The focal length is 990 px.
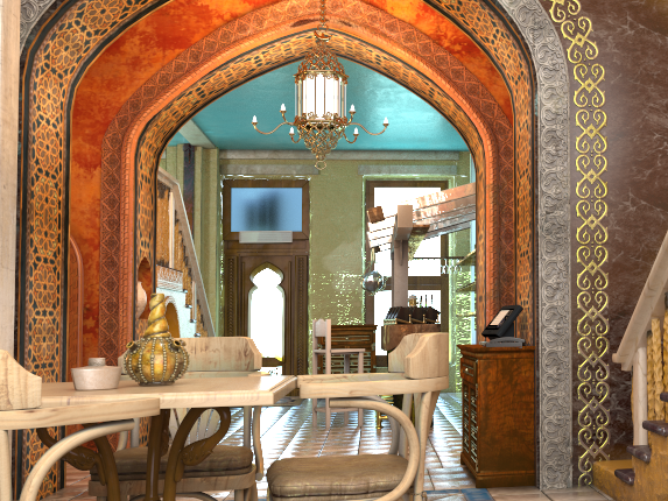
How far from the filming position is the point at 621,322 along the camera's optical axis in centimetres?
716

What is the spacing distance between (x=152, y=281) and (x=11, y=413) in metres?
8.81

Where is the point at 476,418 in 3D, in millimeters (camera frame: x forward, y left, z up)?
(7353, -1082, -1262)

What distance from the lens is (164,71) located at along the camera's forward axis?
10.7 meters

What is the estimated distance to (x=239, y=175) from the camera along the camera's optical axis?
18.5 metres

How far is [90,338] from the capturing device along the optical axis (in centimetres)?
1053

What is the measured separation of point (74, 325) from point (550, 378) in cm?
533

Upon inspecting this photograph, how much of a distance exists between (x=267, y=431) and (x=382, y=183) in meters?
7.37

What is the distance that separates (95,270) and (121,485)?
6.46 meters

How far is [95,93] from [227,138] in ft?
22.0

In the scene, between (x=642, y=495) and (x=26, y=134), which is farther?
(x=26, y=134)

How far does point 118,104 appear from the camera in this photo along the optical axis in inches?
421

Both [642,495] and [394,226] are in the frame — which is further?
[394,226]

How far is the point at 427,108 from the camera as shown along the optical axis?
584 inches

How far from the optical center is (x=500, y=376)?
23.8 ft

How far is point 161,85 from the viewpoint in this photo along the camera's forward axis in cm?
1068

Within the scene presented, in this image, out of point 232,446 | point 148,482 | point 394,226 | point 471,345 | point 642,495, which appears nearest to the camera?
point 148,482

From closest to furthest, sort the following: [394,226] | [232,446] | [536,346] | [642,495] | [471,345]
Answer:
[232,446] < [642,495] < [536,346] < [471,345] < [394,226]

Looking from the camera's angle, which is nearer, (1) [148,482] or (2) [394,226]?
(1) [148,482]

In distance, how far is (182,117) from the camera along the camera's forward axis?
11.6 m

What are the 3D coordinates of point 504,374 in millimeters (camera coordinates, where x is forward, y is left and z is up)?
(7246, -1270, -920)

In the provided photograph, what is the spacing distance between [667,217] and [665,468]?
254 cm

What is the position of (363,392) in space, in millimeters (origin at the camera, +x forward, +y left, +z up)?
(3533, -116, -499)
